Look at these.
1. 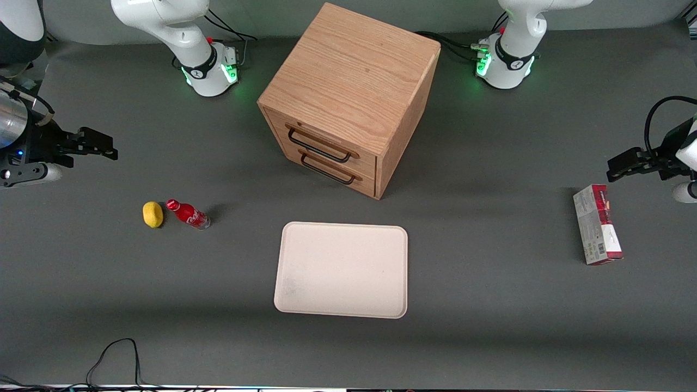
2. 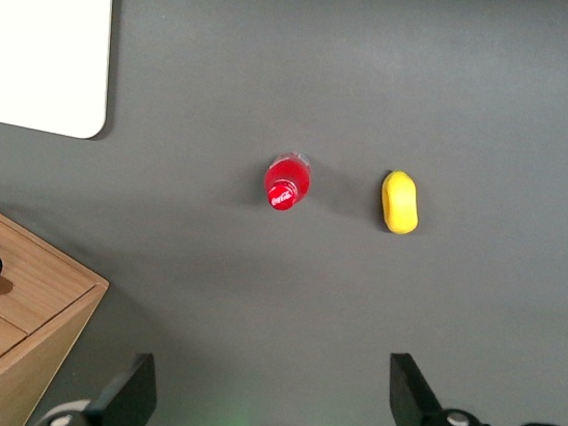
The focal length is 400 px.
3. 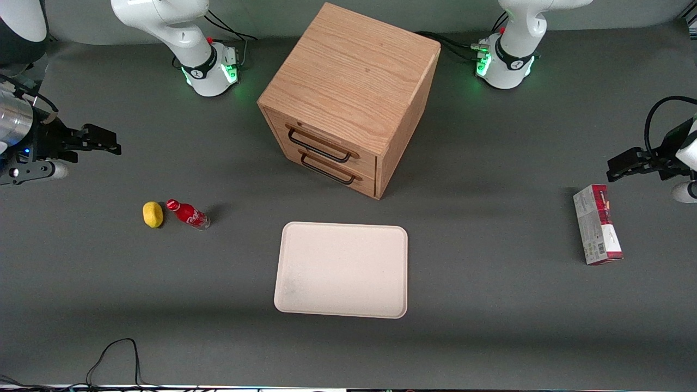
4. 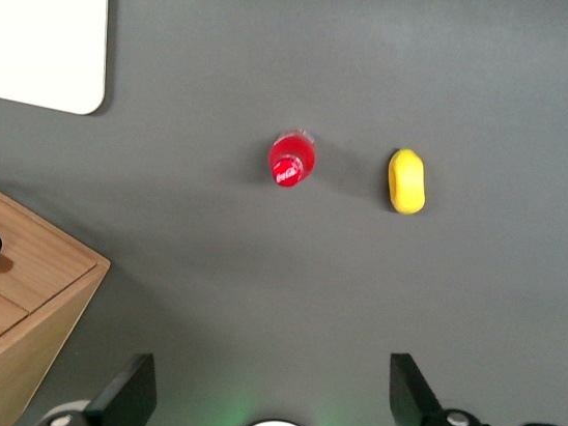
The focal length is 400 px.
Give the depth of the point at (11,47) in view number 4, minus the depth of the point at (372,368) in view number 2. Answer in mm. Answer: -97 millimeters
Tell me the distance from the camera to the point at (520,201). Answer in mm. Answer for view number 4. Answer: 542 millimeters
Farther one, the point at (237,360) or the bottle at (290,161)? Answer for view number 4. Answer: the point at (237,360)
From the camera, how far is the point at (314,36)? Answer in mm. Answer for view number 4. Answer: 501 millimeters
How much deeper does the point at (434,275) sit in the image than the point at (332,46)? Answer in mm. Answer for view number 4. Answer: 80 millimeters
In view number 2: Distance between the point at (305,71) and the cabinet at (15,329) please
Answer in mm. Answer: 466 millimeters
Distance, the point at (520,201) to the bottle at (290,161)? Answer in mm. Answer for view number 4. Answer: 366 millimeters
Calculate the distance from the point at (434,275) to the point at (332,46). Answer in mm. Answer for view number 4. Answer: 351 millimeters
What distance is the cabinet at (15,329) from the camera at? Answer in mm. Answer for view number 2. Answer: 454 millimeters
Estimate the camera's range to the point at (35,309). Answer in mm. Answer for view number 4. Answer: 466 millimeters
